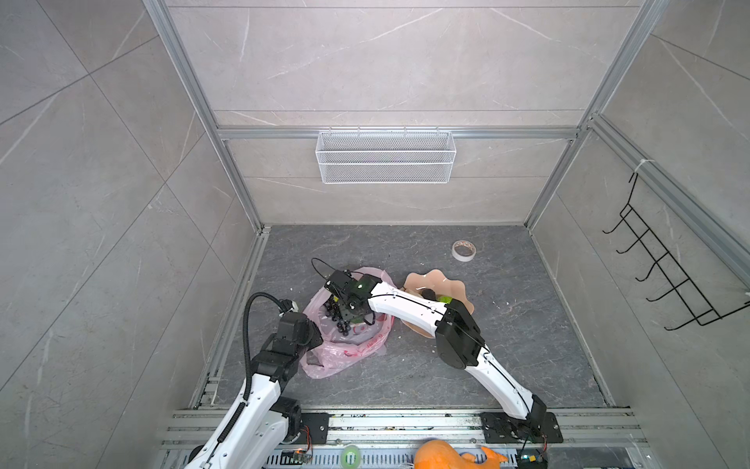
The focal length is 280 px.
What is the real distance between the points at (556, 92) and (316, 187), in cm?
85.5
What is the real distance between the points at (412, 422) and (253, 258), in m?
0.844
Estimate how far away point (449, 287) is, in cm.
98.9
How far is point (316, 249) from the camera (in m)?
1.151
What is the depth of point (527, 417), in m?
0.635
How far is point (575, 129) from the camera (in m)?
0.931
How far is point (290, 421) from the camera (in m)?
0.652
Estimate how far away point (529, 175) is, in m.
1.081
